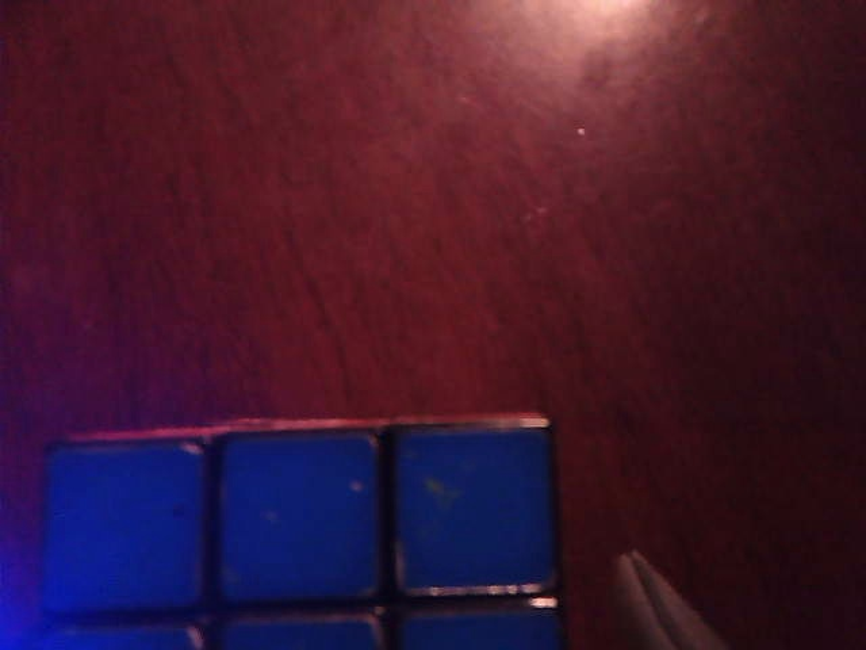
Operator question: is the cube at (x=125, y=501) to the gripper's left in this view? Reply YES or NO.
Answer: YES
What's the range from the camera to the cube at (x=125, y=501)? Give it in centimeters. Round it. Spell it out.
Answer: seven centimetres
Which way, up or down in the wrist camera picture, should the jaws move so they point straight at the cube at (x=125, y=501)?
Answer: up
